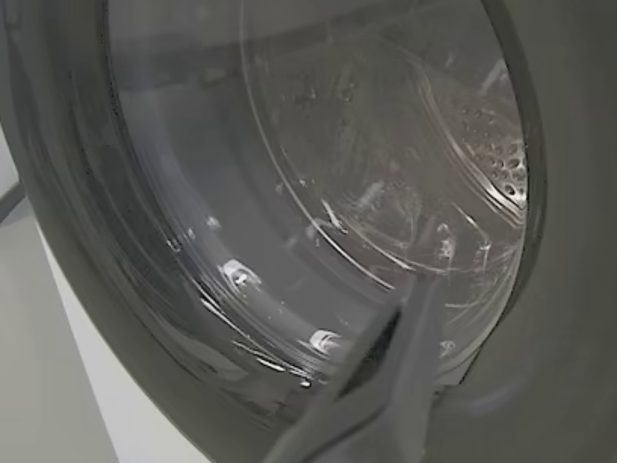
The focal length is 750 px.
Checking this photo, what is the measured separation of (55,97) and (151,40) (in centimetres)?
7.1

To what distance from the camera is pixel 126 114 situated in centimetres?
53.4

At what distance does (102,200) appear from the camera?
0.541 meters

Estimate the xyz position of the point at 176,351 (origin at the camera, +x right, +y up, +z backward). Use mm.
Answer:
(-80, -78, -529)

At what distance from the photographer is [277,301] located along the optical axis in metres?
0.525

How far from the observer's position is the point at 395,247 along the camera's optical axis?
0.465 metres

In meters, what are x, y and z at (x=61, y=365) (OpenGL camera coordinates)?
(-0.345, -0.198, -1.259)

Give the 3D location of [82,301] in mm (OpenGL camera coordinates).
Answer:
(-146, -48, -579)

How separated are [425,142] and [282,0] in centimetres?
11.5

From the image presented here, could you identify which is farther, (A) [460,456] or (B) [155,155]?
(B) [155,155]

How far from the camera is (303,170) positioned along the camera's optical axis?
501mm

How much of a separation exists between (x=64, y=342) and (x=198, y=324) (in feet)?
2.874

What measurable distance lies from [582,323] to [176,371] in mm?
313

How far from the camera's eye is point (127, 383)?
66.7cm

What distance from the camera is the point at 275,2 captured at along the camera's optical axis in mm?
451

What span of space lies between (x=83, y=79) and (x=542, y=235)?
0.332m

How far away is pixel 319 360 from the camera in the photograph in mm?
490

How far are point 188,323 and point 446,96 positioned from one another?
23.5 cm

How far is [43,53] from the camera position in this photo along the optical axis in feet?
1.707

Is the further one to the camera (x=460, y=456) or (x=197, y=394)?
(x=197, y=394)
